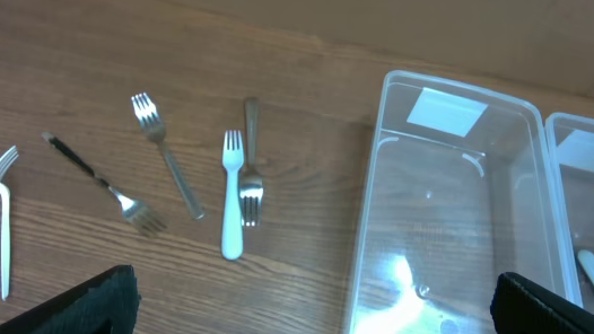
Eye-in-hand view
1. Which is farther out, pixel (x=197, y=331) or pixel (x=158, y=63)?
pixel (x=158, y=63)
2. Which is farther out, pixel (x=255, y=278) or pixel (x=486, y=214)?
pixel (x=486, y=214)
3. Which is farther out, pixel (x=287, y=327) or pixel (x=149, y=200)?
pixel (x=149, y=200)
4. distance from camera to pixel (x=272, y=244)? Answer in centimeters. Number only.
40
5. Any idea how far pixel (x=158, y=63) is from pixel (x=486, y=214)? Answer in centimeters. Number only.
49
